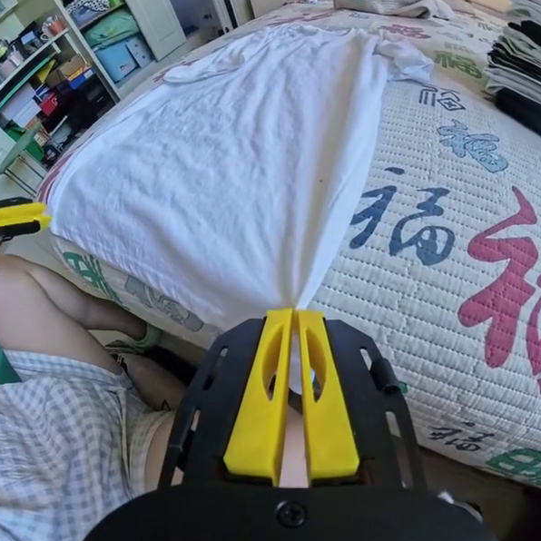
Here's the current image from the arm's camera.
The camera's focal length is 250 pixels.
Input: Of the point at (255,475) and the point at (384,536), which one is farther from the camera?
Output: the point at (255,475)
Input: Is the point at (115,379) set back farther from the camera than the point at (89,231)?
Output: yep
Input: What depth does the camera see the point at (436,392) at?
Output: around 5.8 in
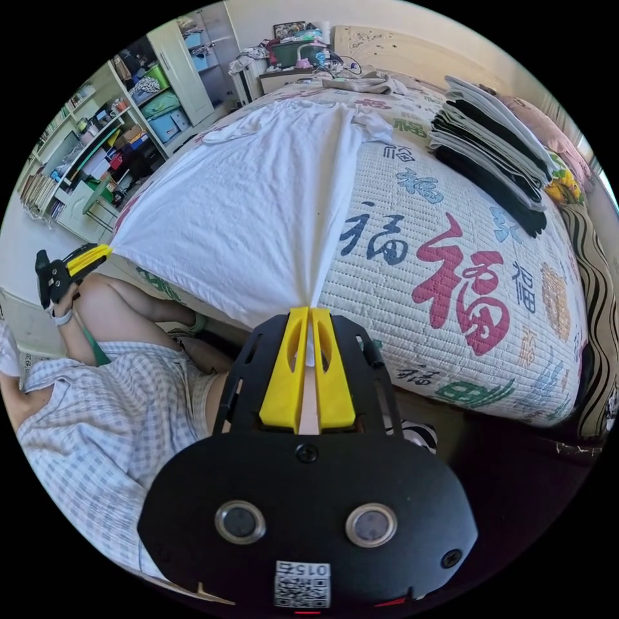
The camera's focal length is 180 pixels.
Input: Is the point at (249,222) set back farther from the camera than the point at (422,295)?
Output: yep
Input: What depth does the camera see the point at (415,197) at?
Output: around 8.3 in
